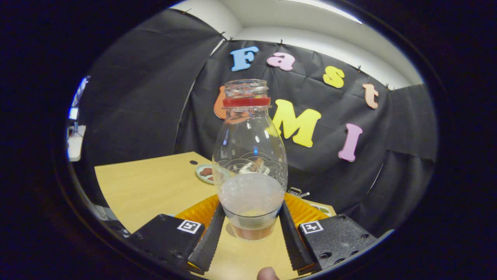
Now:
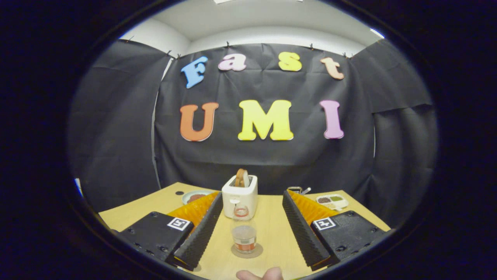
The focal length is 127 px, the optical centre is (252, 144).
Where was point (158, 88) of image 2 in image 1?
[203, 62]
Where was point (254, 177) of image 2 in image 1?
[267, 169]
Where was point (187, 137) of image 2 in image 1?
[218, 113]
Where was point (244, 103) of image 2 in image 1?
[280, 101]
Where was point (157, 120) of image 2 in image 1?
[195, 90]
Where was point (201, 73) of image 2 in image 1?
[249, 61]
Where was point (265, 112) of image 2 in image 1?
[296, 115]
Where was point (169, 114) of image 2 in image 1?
[208, 88]
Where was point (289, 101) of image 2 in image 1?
[320, 113]
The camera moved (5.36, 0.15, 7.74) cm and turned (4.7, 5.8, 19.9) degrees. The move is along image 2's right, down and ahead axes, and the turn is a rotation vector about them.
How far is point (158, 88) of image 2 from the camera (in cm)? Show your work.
Same point in image 1: (203, 62)
Lens distortion: too large to triangulate
Depth by eye ~ 85.7 cm
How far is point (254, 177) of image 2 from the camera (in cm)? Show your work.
Same point in image 1: (267, 169)
Lens distortion: too large to triangulate
Depth by eye ~ 53.6 cm
